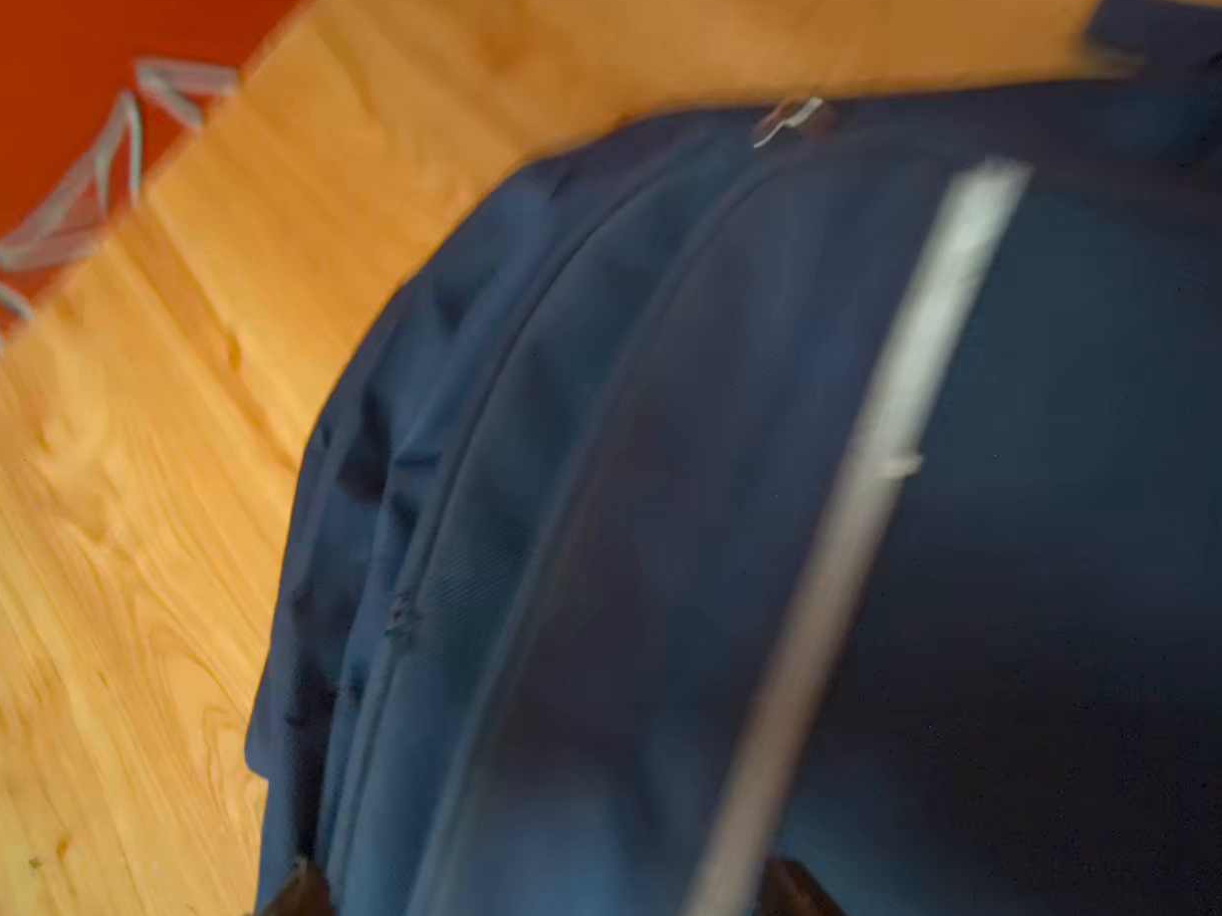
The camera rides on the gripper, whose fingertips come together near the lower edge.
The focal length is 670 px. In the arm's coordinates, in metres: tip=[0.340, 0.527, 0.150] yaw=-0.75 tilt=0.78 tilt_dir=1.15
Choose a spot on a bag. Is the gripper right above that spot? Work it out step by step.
Bag: at (1158, 790)
Where the gripper would land: (606, 841)
Error right in the image ≈ 0.099 m
Error up in the image ≈ 0.009 m
Image right, in the arm's axes = (cos(yaw), sin(yaw)) = (cos(-0.75), sin(-0.75)) = (0.732, -0.682)
Image up, in the arm's axes = (-sin(yaw), cos(yaw)) = (0.682, 0.732)
Move = error right × image right + error up × image up = 0.099 × (0.732, -0.682) + 0.009 × (0.682, 0.732) = (0.079, -0.061) m
Target = tip + move = (0.340, 0.527) + (0.079, -0.061) = (0.419, 0.466) m
Length of the move = √(0.079² + (-0.061)²) = 0.100 m
Lined up (within 0.02 m)? 0.100 ≥ 0.02, so no
